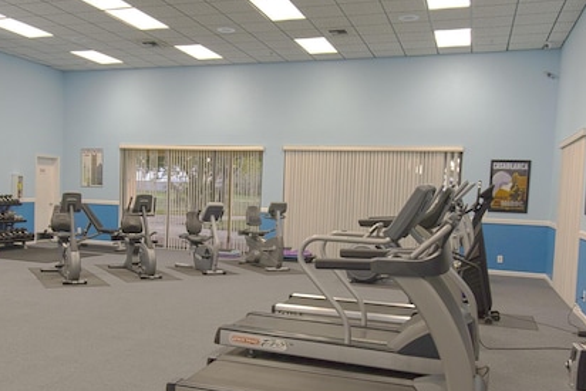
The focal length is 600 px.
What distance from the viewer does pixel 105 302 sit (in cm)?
674

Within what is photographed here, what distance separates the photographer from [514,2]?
8.42 meters

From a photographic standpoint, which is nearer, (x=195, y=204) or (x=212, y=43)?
(x=212, y=43)

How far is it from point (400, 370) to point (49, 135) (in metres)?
11.1

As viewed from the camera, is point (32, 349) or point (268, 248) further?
point (268, 248)

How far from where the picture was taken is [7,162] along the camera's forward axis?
11768mm

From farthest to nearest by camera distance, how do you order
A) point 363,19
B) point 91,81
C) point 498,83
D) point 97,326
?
point 91,81 > point 498,83 > point 363,19 > point 97,326

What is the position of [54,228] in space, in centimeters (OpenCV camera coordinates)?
(-336, 46, 823)

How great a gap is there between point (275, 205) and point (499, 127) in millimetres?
4241

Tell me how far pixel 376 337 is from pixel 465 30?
670cm

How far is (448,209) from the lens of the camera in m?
4.30

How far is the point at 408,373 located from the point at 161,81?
1007 cm

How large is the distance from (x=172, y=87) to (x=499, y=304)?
26.4 ft

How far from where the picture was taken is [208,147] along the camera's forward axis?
495 inches

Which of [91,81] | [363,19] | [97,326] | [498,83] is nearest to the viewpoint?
[97,326]

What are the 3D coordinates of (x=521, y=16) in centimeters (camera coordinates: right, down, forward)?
(318, -251, 904)

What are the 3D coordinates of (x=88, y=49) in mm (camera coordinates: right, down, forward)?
(-3869, -2776, 11301)

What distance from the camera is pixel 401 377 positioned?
14.1ft

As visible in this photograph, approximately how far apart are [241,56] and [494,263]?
6054 millimetres

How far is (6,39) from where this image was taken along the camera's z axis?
10.6 m

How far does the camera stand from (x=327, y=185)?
11.9 metres

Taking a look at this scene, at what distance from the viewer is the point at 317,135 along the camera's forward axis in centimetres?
1202
